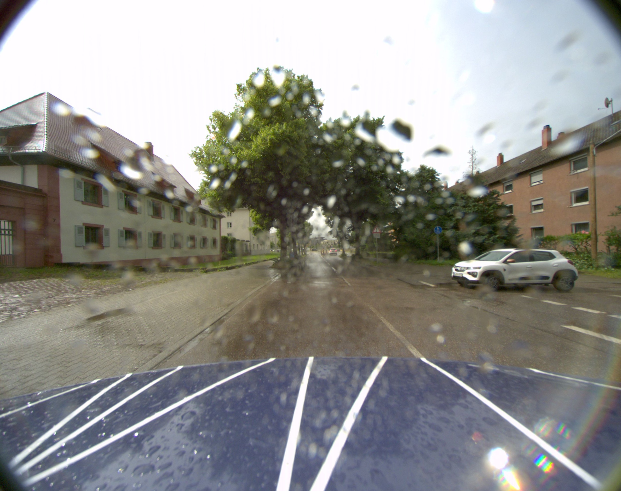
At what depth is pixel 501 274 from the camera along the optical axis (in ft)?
24.4

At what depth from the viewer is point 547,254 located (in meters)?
7.60

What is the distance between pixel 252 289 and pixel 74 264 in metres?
13.7

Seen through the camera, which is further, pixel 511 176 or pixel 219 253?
pixel 219 253

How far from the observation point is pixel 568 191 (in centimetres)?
1893

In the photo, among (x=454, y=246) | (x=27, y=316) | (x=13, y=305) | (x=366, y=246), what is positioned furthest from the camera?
(x=366, y=246)

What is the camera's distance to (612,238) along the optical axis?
1226 centimetres

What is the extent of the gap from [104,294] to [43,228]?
10041mm

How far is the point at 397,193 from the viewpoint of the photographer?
84.7 ft

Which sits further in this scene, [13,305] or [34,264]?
[34,264]

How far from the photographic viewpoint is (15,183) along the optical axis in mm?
12578

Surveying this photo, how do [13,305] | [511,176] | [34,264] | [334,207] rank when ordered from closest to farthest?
1. [13,305]
2. [34,264]
3. [511,176]
4. [334,207]

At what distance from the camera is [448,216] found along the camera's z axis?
20818 mm

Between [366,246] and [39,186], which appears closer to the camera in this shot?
[39,186]

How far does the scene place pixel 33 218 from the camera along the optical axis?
39.6 feet

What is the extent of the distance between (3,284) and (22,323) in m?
6.83

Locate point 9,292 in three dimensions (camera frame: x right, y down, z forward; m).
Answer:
(-10.11, 1.48, 7.29)

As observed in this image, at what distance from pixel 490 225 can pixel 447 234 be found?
2903 mm

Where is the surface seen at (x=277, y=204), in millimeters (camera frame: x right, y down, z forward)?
(-3003, -3788, 18984)

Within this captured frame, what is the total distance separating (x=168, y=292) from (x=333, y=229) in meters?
35.4

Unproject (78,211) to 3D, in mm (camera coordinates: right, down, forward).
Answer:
(-15131, -2333, 14158)

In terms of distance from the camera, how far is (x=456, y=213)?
18.7 meters

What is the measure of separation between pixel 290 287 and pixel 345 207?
932 inches
